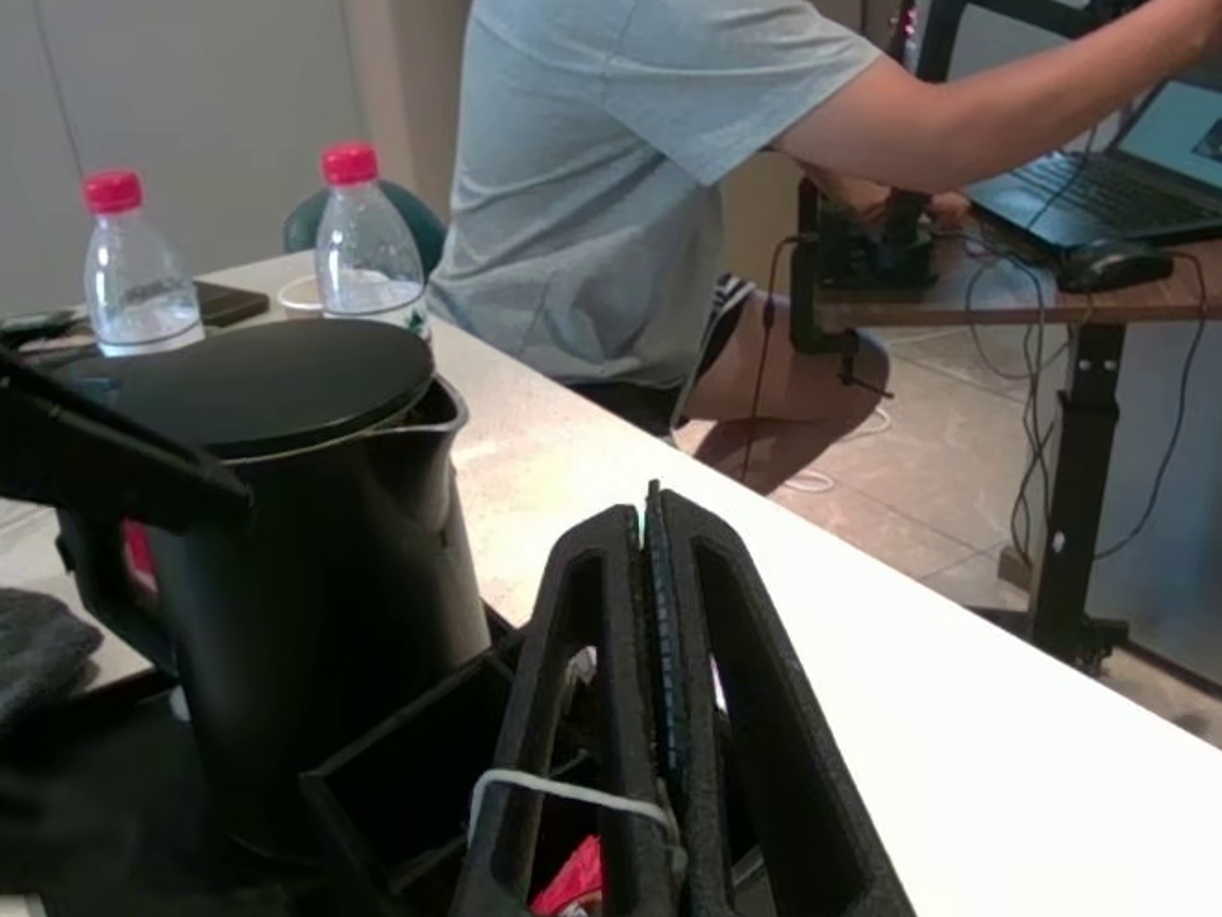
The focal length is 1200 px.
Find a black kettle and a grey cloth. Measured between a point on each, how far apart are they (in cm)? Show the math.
Black kettle: pixel (308, 612), depth ~ 42.6 cm
Grey cloth: pixel (654, 56), depth ~ 102.1 cm
Gap in the image plane ~ 49.7 cm
Depth gap = 102.1 - 42.6 = 59.5 cm
Distance = sqrt(gap in the image plane**2 + depth gap**2) = sqrt(49.7**2 + 59.5**2) = 77.5 cm
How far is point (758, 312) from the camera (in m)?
1.54
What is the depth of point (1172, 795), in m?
0.46
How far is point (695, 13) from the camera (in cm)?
99.2
